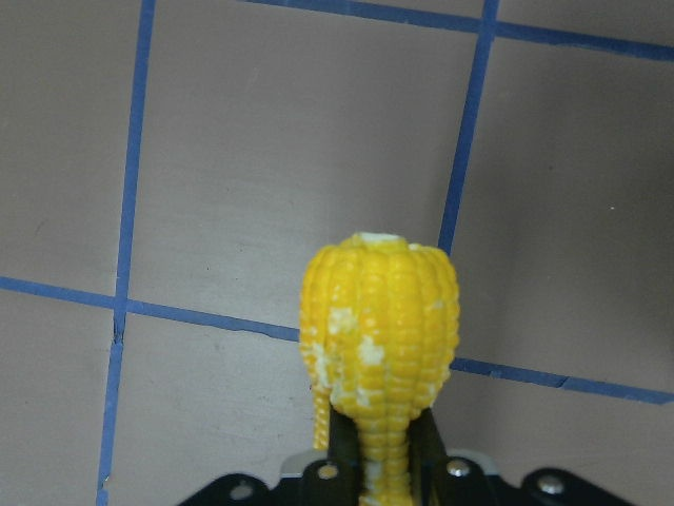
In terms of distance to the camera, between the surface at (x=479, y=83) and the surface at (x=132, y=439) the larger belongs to the surface at (x=132, y=439).
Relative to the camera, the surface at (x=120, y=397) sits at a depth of 38.8cm.
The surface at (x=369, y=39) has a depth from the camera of 33.8cm.
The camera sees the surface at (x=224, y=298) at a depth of 37.1cm.
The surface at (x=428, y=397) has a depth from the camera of 14.6cm.
